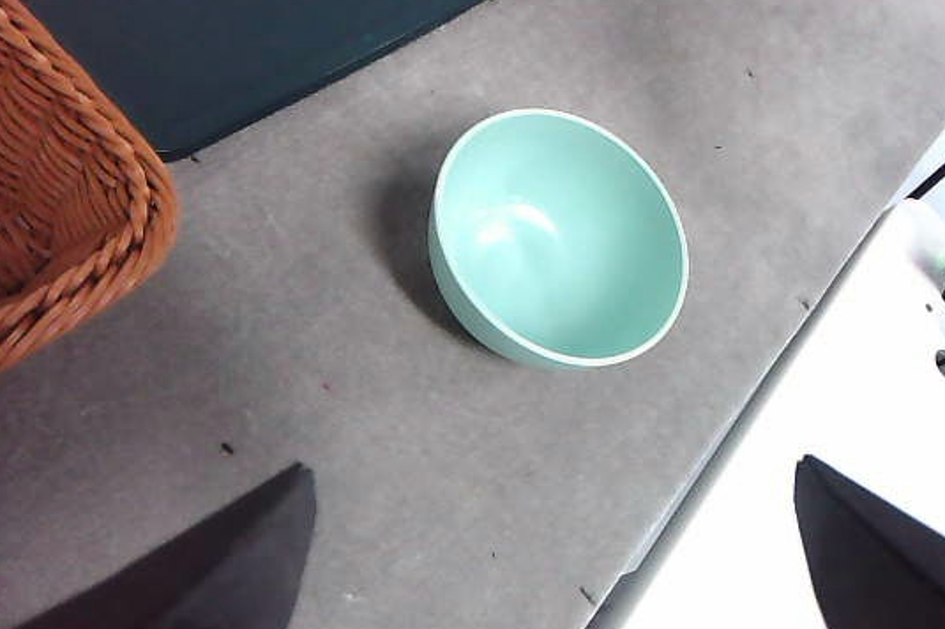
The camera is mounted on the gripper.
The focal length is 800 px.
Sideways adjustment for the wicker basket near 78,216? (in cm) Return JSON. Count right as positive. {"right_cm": -16.3}
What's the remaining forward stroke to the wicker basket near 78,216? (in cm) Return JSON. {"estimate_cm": 15.9}
